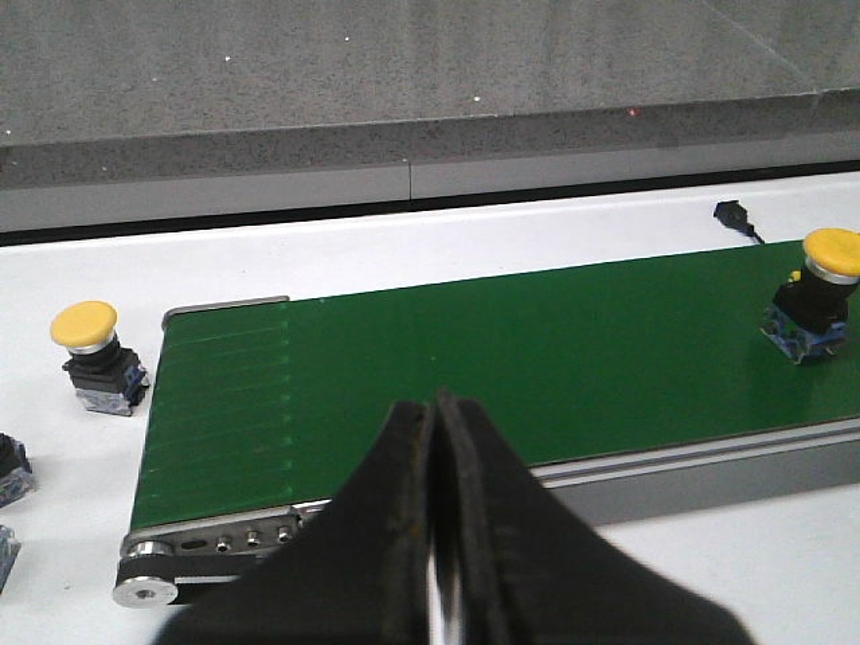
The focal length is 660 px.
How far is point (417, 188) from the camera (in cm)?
61.5
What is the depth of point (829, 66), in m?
0.637
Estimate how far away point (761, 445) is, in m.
0.357
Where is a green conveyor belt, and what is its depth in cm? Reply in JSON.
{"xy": [634, 355], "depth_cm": 39.4}
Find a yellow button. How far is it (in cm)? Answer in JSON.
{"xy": [82, 325], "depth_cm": 40.6}
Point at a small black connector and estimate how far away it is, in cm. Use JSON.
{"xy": [730, 214], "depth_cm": 60.1}
